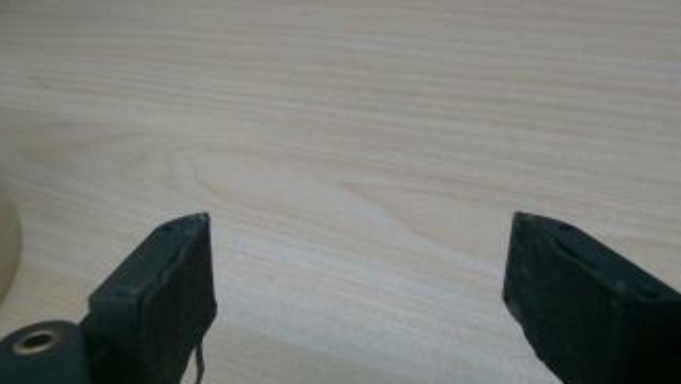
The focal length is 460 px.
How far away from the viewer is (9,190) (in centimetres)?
19.3

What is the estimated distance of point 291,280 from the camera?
15.3 cm

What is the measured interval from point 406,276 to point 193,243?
0.287ft

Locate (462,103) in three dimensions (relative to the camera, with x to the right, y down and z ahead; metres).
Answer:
(0.056, -0.041, 0.215)

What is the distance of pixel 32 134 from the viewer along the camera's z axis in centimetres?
22.2

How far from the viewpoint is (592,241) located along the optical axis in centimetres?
8.1

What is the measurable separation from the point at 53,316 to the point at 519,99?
0.688ft

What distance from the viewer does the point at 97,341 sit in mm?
63

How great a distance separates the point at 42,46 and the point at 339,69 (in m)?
0.20

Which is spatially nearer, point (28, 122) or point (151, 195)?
point (151, 195)

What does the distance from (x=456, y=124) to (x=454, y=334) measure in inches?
3.99

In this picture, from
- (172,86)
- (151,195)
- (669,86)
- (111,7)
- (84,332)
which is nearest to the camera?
(84,332)

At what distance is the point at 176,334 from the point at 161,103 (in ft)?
0.60

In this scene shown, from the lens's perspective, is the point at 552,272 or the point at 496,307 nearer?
the point at 552,272

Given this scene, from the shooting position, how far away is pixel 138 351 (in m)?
0.06

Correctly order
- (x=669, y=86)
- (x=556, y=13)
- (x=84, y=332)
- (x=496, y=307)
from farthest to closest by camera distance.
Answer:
1. (x=556, y=13)
2. (x=669, y=86)
3. (x=496, y=307)
4. (x=84, y=332)

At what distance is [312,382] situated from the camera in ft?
0.42

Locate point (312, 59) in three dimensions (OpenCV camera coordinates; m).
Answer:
(-0.016, -0.073, 0.252)

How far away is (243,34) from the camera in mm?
278

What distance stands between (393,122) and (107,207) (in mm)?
128

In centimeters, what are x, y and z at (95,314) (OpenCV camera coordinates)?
(-3.5, 1.7, 6.2)

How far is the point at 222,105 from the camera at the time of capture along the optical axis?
227mm
